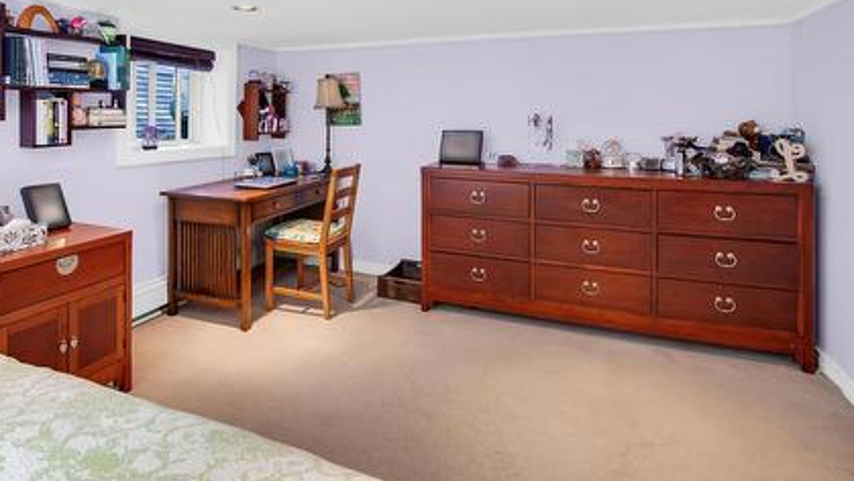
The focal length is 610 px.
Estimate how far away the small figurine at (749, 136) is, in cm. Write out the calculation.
Edges: (753, 120), (753, 150)
Real size: about 18.3 cm
Size in pixels = 150 - 120 = 30 px
Depth = focal length * real size / size in pixels = 610 * 18.3 / 30 = 372.1 cm
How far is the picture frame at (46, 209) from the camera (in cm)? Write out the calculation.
Edges: (39, 184), (52, 231)
Real size: about 24.0 cm
Size in pixels = sqrt((52 - 39)^2 + (231 - 184)^2) = 49 px
Depth = focal length * real size / size in pixels = 610 * 24.0 / 49 = 298.8 cm
